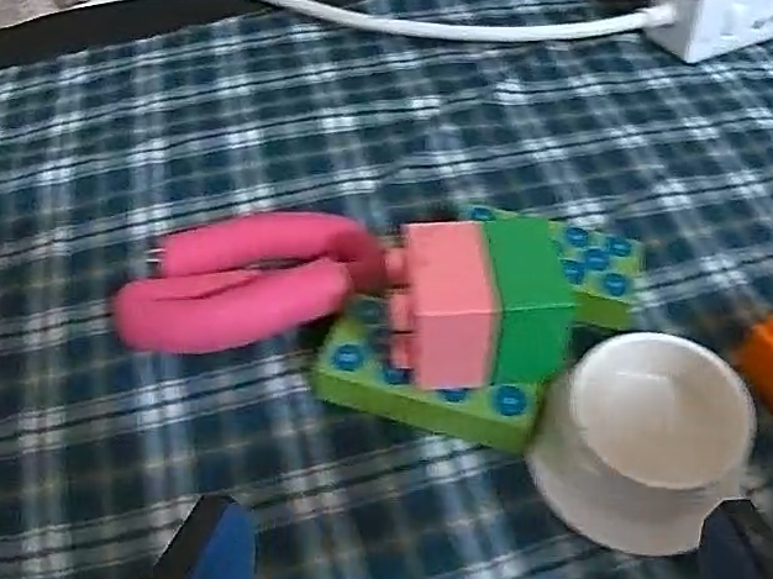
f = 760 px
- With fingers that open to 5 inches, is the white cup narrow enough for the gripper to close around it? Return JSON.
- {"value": true}
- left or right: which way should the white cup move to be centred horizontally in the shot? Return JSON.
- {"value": "left"}
